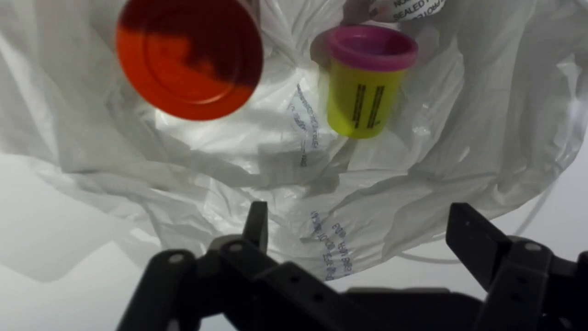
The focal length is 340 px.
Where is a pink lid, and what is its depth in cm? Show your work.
Location: (375, 60)
Endpoints: (328, 45), (417, 51)
Apparent size = √((417 - 328)² + (51 - 45)²) = 89 px
Actual size ≈ 4.8 cm
Distance from the camera = focal length · actual size / apparent size = 340 · 4.8 / 89 = 18.3 cm
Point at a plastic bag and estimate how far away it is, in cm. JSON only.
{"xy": [413, 198], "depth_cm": 24.6}
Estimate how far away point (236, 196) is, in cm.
22.2
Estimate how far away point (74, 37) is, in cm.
15.9
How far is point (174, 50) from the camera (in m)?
0.10
